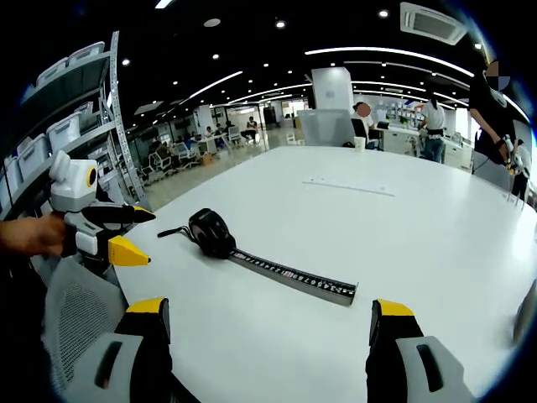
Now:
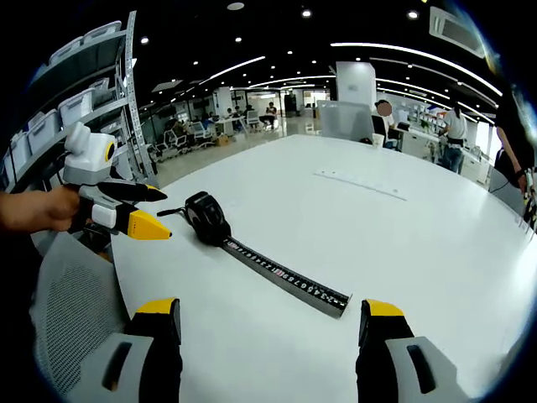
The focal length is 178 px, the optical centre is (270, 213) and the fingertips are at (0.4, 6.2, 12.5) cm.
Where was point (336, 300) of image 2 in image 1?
[345, 290]
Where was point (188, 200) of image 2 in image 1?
[192, 217]
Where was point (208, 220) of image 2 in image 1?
[214, 234]
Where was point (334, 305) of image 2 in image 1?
[343, 294]
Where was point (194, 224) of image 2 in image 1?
[199, 240]
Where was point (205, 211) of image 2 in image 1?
[211, 226]
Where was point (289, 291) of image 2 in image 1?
[299, 289]
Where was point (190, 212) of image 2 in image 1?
[196, 229]
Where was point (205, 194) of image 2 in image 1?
[208, 210]
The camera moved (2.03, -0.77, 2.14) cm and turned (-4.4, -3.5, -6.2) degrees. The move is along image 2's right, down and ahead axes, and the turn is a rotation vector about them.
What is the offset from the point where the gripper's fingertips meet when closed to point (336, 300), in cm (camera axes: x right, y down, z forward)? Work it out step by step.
In image 1: (345, 290)
Lens distortion: significant, but it mostly cancels in the depth
Corrected for the turn = (345, 290) rotated by (4.4, 3.5, 6.2) degrees = (347, 284)
Disparity in y = 284 - 300 = -16 px
Pixels from centre = 284 - 213 = 71 px
Depth = (focal length × move down - pixels from centre × move ahead) / disparity = (178 × (-0.77) - 71 × 2.14) / (-16) = (-137.06 - 151.94) / (-16) = -289 / (-16) = 18.1 cm
Right of the camera ≈ 7.7 cm
Down from the camera ≈ 10.2 cm
From the fingertips = (right, down, depth) - fingertips = (7.7, 10.2, 18.1) - (0.4, 6.2, 12.5) = (7.3, 4.0, 5.6) cm
Would the fingertips close on that exact spot? no
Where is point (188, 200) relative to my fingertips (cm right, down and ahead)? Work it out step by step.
In image 1: (192, 217)
Lens distortion: too large to triangulate
Estimated depth ≈ 28.7 cm
Right of the camera ≈ -14.4 cm
Down from the camera ≈ -2.3 cm
From the fingertips = (right, down, depth) - fingertips = (-14.4, -2.3, 28.7) - (0.4, 6.2, 12.5) = (-14.8, -8.5, 16.2) cm
Would the fingertips close on that exact spot? no
